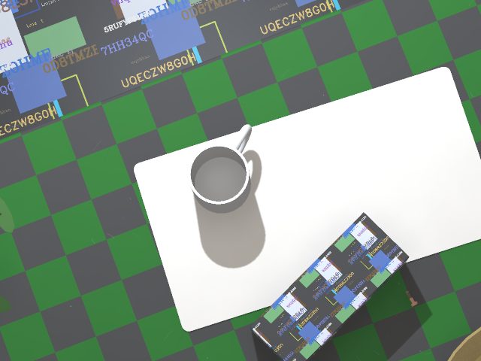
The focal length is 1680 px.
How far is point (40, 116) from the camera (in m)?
2.685
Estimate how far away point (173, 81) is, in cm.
202.0
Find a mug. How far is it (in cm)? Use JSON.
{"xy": [222, 174], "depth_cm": 199.6}
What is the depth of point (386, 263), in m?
1.909
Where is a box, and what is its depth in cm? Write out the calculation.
Location: (330, 292)
Endpoints: (271, 351), (386, 235)
Apparent size = √((386 − 271)² + (351 − 235)²) = 163 px
Actual size ≈ 18.5 cm
Depth = focal length × actual size ÷ apparent size = 1680 × 18.5 ÷ 163 = 190.7 cm
